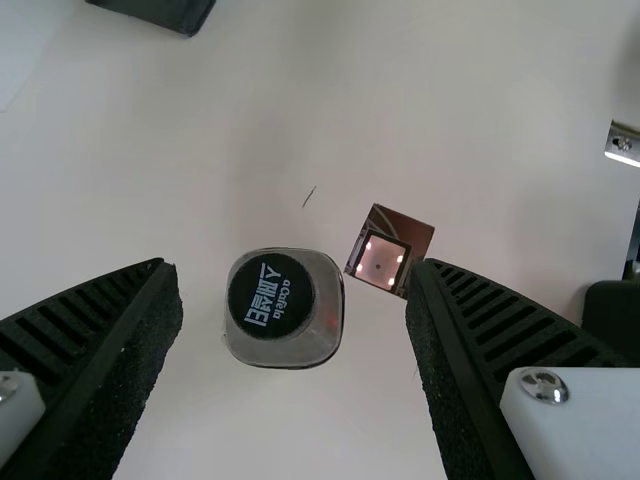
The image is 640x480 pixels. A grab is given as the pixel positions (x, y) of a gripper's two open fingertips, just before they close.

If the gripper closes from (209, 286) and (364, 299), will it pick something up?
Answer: Yes

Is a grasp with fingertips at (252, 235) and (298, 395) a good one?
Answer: Yes

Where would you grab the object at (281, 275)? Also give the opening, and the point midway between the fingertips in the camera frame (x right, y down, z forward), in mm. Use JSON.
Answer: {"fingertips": [[213, 284], [356, 338]], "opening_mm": 79, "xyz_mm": [-19, 39, 201]}

